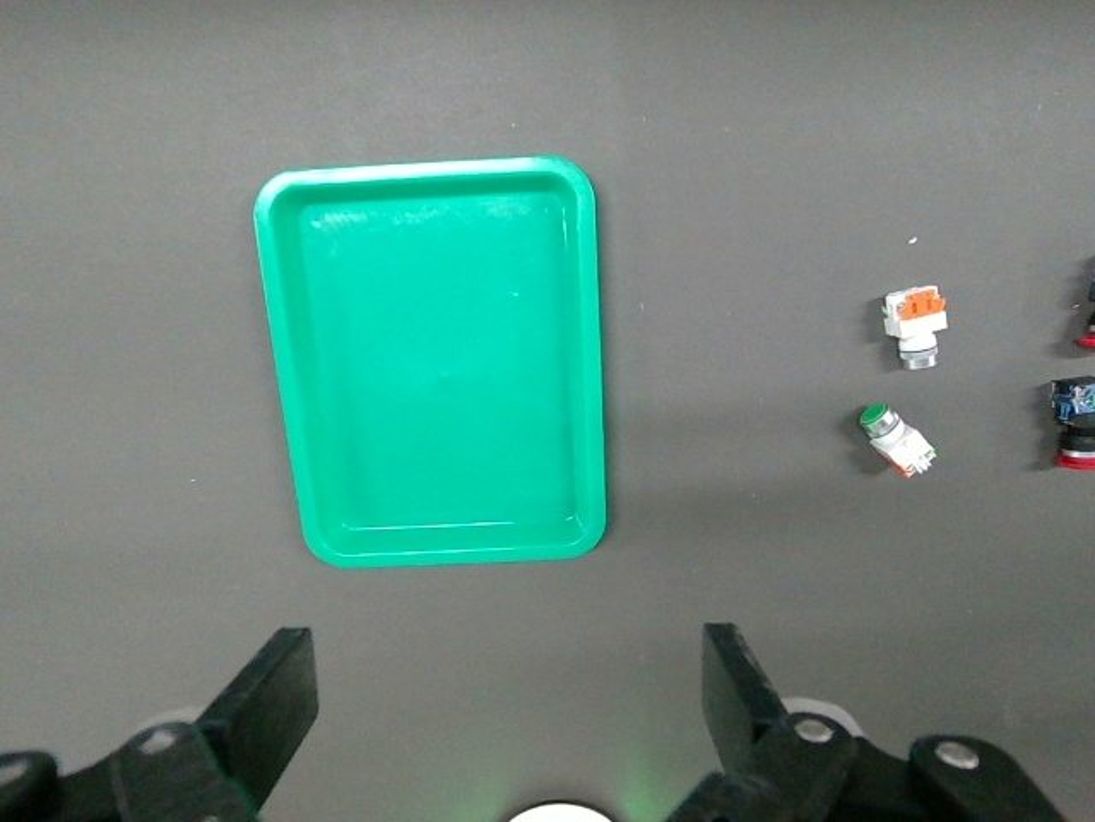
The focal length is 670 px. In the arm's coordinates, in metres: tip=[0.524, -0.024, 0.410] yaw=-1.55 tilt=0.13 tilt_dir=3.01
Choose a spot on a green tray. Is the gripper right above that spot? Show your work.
Green tray: at (435, 307)
Spot straight below the gripper: (550, 385)
Offset right in the picture ≈ -0.094 m
Offset up in the picture ≈ 0.068 m
Picture right, in the arm's axes = (cos(yaw), sin(yaw)) = (cos(-1.55), sin(-1.55)) = (0.021, -1.000)
Picture up, in the arm's axes = (-sin(yaw), cos(yaw)) = (1.000, 0.021)
Move = offset right × picture right + offset up × picture up = -0.094 × (0.021, -1.000) + 0.068 × (1.000, 0.021) = (0.066, 0.095) m
New position = tip + move = (0.524, -0.024) + (0.066, 0.095) = (0.590, 0.071) m
Distance to move = √(0.066² + 0.095²) = 0.116 m
Lined up (within 0.02 m)? 0.116 ≥ 0.02, so no
